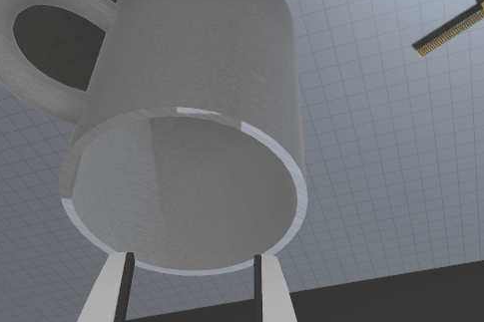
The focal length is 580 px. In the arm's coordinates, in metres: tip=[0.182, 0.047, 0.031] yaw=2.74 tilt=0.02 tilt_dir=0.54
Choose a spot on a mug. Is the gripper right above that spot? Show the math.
Mug: at (171, 66)
Where the gripper would land: (215, 33)
Gap right in the image ≈ -0.009 m
Gap up in the image ≈ 0.031 m, ignoring height (the point only appears below the landing spot because of the viewpoint)
Image right, in the arm's axes = (cos(yaw), sin(yaw)) = (cos(2.74), sin(2.74)) = (-0.920, 0.391)
Image up, in the arm's axes = (-sin(yaw), cos(yaw)) = (-0.391, -0.920)
Move = gap right * image right + gap up * image up = -0.009 * (-0.920, 0.391) + 0.031 * (-0.391, -0.920) = (-0.004, -0.032) m
Target = tip + move = (0.182, 0.047) + (-0.004, -0.032) = (0.178, 0.015) m
Distance to move = sqrt((-0.004)^2 + (-0.032)^2) = 0.032 m
Lined up (within 0.02 m)? 0.032 >= 0.02, so no
